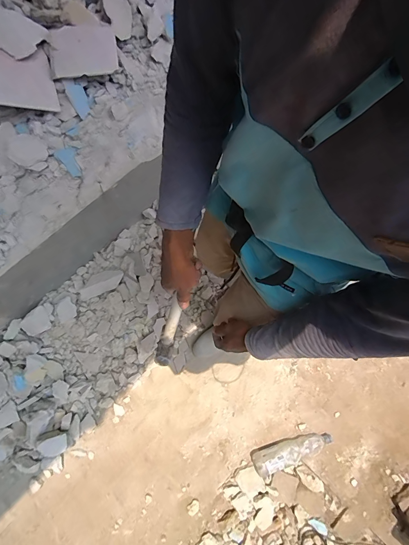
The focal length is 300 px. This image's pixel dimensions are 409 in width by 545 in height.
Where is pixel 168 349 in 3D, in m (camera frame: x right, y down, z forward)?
(-0.085, 0.183, 0.717)

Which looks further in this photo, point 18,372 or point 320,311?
point 18,372

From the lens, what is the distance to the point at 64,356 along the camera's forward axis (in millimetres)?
1340

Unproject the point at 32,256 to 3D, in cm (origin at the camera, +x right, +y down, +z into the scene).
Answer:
(-59.6, -5.7, 104.8)

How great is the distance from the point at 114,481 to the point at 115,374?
17.89 inches

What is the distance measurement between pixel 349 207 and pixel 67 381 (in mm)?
1378

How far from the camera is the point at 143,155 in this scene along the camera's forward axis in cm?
113.9

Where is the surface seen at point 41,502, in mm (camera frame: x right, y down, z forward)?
(-705, 995, 1303)

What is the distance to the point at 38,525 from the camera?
4.233ft

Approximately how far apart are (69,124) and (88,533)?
1.634m

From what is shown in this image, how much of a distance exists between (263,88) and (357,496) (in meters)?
1.696

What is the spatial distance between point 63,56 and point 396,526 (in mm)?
2225

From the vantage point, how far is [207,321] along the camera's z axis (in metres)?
1.439

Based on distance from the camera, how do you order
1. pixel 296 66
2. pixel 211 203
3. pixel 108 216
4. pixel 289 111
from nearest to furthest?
pixel 296 66
pixel 289 111
pixel 211 203
pixel 108 216

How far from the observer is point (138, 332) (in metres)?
1.368

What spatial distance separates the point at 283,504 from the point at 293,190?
150.5 cm

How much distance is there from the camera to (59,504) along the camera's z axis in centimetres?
130.0

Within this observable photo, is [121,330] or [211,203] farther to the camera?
[121,330]

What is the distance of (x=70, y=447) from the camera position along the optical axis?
1.319m

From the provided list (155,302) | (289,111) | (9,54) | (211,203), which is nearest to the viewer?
(289,111)

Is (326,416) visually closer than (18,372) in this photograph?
No

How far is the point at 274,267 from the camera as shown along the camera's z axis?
479 mm

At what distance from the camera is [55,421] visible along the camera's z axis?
4.280 feet
